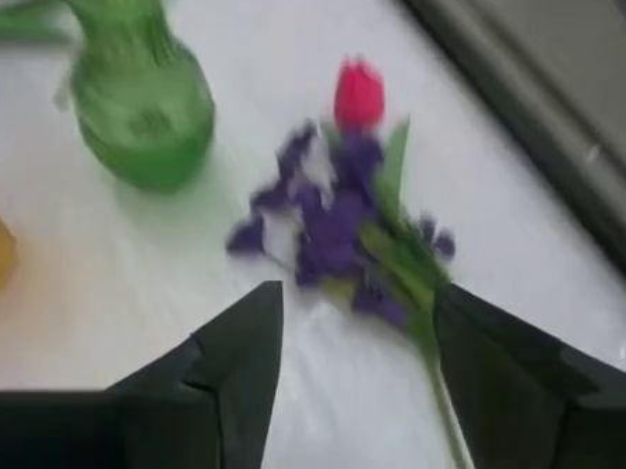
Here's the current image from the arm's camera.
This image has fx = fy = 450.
(1) To reach the purple sprig at pixel (338,240) starting at the green vase at pixel (143,115), which would be the wrong way to move in the image, right or left?
Solution: left
(2) Cropping slivers off the image's lower edge, which object is lost sooner, the green vase at pixel (143,115) or the purple sprig at pixel (338,240)?
Solution: the purple sprig
(3) Going from the top of the image toward the bottom, which do you get to later: the purple sprig at pixel (338,240) or the green vase at pixel (143,115)?
Solution: the purple sprig
(4) To slide the green vase at pixel (143,115) away from the purple sprig at pixel (338,240), which way should I push it, right or left, from the camera's view?
Solution: left
